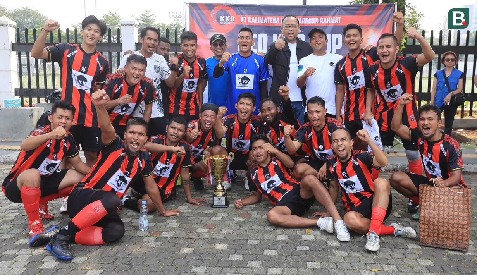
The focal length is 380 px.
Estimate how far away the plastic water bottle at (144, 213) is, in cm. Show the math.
Edges: (143, 200), (143, 230)
Physical span ≈ 34.6 cm
Span in pixels = 230 − 200 = 30 px
Depth = focal length × physical span / span in pixels = 380 × 34.6 / 30 = 438.3 cm
